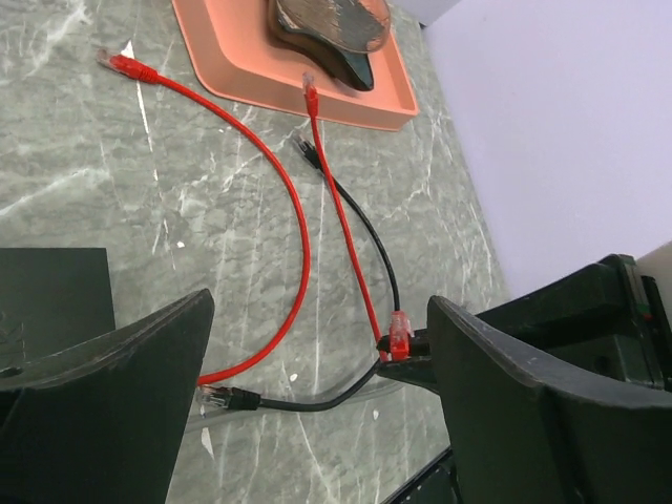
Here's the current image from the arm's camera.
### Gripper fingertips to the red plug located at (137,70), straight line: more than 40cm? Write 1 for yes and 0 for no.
0

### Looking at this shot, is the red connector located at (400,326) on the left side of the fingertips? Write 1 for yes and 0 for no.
0

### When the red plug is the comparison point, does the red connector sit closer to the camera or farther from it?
closer

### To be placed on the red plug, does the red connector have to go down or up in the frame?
up

